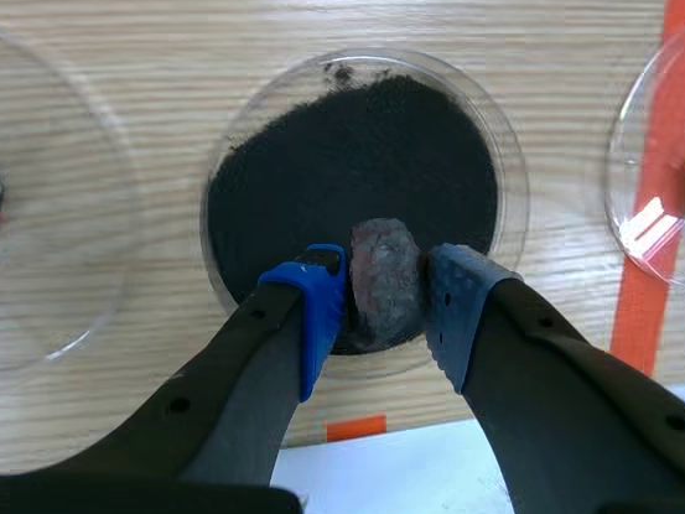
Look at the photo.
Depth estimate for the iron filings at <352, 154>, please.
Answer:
14 cm
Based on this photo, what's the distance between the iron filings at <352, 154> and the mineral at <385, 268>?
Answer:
3 cm
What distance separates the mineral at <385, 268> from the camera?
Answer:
14 cm
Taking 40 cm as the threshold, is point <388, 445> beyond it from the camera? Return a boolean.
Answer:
False
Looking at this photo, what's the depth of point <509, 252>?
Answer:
16 cm
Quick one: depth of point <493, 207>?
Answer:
15 cm
